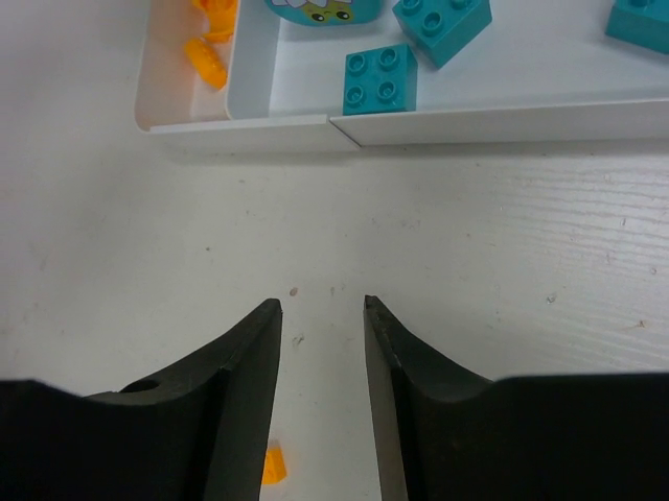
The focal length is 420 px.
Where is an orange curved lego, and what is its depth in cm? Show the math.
Pixel: (203, 56)
Opposite edges: (196, 70), (218, 55)
Apparent span = √((218 - 196)² + (70 - 55)²) = 27 px
True span ≈ 1.7 cm
Depth = focal length · true span / apparent span = 420 · 1.7 / 27 = 26.4 cm
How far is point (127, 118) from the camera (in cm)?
31.2
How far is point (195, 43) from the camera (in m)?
0.262
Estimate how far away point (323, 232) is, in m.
0.227
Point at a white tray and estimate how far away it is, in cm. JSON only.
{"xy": [541, 77], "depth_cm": 18.1}
